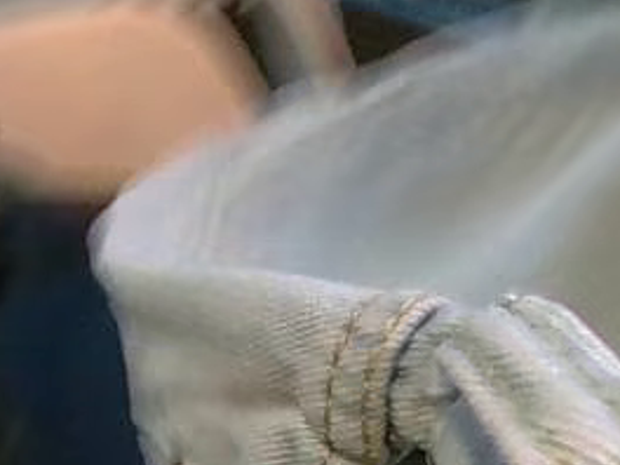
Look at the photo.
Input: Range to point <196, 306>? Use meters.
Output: 0.134 m
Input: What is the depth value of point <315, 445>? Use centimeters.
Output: 10.8 cm
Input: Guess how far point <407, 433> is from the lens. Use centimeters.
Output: 9.5 cm
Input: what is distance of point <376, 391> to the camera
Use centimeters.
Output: 9.9 cm
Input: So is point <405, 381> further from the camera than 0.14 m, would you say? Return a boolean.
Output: false
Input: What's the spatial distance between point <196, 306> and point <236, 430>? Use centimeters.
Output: 2.1 cm
